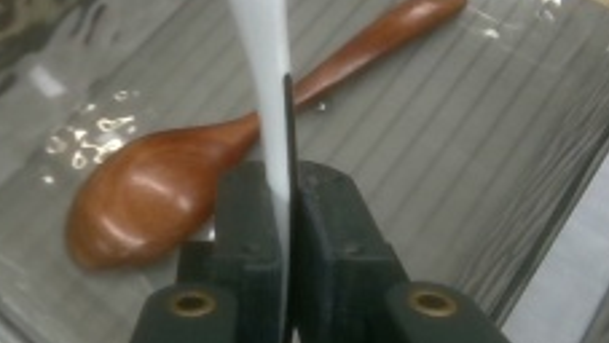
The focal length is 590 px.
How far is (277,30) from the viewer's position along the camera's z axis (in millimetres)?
84

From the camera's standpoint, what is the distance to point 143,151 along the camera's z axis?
0.195 metres

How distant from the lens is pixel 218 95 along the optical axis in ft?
0.735

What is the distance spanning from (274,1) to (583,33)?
202 mm

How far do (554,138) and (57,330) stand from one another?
189 millimetres

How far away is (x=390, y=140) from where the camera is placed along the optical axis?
22.3 cm

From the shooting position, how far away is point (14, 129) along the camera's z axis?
0.209m

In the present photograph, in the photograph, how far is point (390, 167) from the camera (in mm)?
218

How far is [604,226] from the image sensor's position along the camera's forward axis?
0.220 metres

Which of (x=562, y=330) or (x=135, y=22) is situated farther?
(x=135, y=22)

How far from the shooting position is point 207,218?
0.196 meters

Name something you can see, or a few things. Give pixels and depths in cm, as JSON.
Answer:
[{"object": "brown wooden spoon", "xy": [170, 183], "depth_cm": 19.2}]

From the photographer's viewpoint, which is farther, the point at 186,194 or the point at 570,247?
the point at 570,247

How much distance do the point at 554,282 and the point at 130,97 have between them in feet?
0.545

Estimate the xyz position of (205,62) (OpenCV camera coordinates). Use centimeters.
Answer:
(-4.0, -4.3, 22.9)

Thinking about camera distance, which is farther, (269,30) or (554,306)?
(554,306)

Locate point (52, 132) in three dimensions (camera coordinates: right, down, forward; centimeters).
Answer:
(-9.6, -1.5, 21.1)
